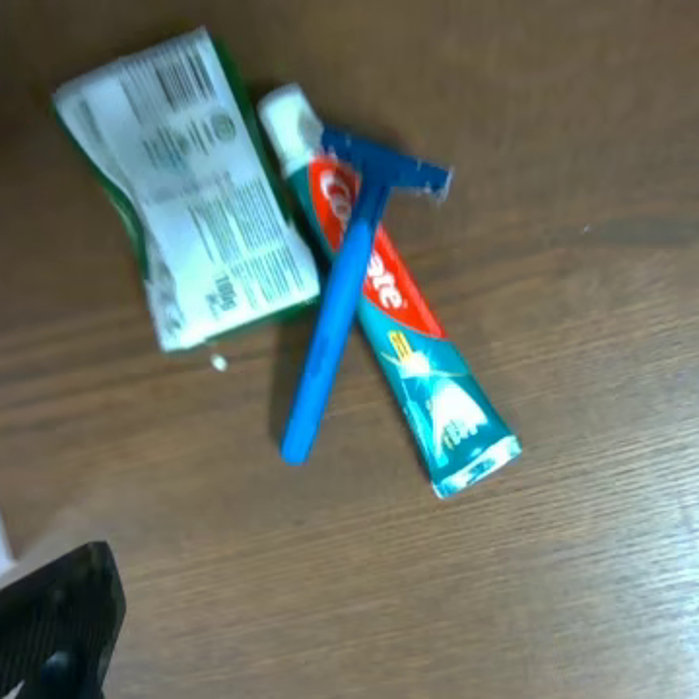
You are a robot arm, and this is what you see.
Hey, can you tell whether the gripper is left or right of the small green-and-white carton at (185, 185) in this picture? right
From the camera's viewpoint, is the gripper to the left of the blue razor at (332, 303)? True or false? false
To reach the small green-and-white carton at (185, 185), does the toothpaste tube at (410, 340) need to go left or right, judging by the image? left
To reach the blue razor at (332, 303) in this image, which way should the small green-and-white carton at (185, 185) go vertically? down
With respect to the picture, does the small green-and-white carton at (185, 185) head down or up to reach the toothpaste tube at (410, 340)? down
Would 5.1 cm of travel straight ahead put the fingertips further forward than the toothpaste tube at (410, 340)? True or false? false
